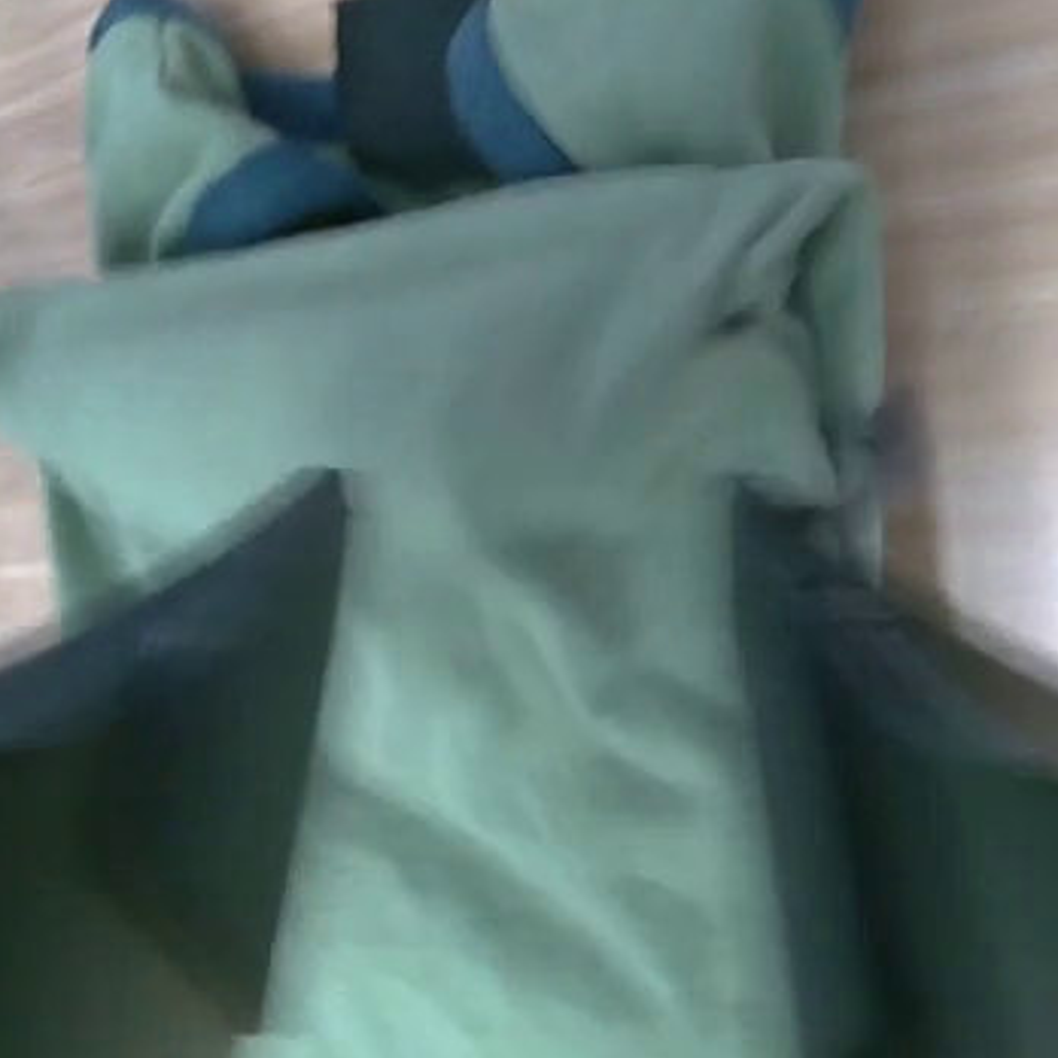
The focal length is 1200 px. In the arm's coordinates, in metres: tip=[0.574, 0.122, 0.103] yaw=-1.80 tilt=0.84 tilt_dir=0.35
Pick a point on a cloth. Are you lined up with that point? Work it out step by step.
Cloth: at (542, 372)
Spot straight below the gripper: (669, 432)
Offset right in the image ≈ -0.019 m
Offset up in the image ≈ 0.008 m
Image right, in the arm's axes = (cos(yaw), sin(yaw)) = (cos(-1.80), sin(-1.80)) = (-0.227, -0.974)
Image up, in the arm's axes = (-sin(yaw), cos(yaw)) = (0.974, -0.227)
Move = offset right × image right + offset up × image up = -0.019 × (-0.227, -0.974) + 0.008 × (0.974, -0.227) = (0.012, 0.017) m
New position = tip + move = (0.574, 0.122) + (0.012, 0.017) = (0.586, 0.139) m
Distance to move = √(0.012² + 0.017²) = 0.021 m
Lined up (within 0.02 m)? 0.021 ≥ 0.02, so no
